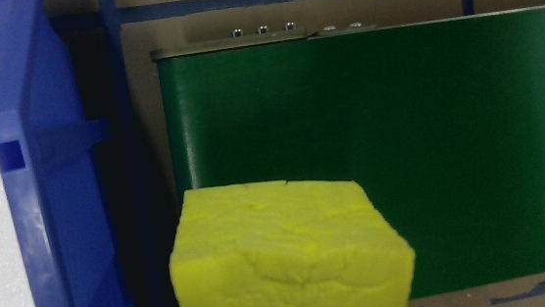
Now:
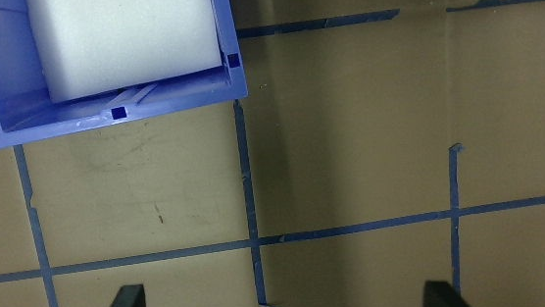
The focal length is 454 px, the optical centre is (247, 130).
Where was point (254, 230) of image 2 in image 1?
out of view
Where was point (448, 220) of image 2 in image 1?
out of view
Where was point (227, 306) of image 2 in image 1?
out of view
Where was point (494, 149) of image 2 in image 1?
out of view
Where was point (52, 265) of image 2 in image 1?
out of view
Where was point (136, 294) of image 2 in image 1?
on the gripper
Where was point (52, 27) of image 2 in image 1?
out of view
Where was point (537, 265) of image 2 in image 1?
out of view
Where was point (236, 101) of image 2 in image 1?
out of view
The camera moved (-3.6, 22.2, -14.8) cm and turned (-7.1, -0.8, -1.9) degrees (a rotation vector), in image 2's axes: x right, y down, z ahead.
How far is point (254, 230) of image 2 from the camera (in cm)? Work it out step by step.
Match in image 1: out of view, so can't triangulate
Depth ~ 52.9 cm
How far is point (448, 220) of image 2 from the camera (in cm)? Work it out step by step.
Match in image 1: out of view, so can't triangulate
Depth ~ 53.8 cm
